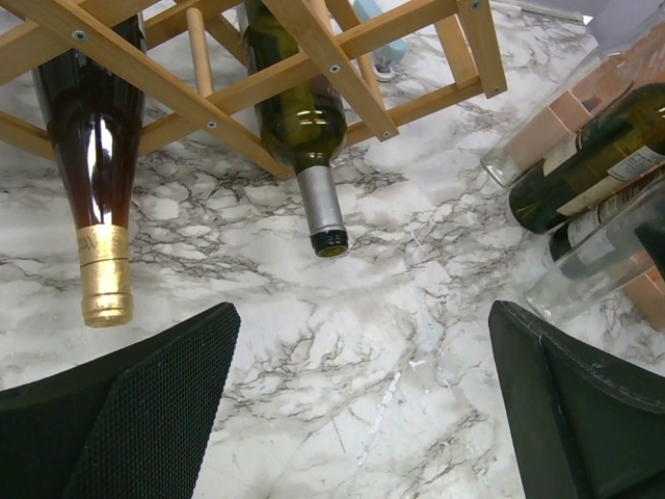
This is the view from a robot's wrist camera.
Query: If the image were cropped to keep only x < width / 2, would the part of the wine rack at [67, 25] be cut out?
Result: No
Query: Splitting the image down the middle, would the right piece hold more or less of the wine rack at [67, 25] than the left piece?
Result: Less
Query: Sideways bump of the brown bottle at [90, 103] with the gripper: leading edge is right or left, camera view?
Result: Left
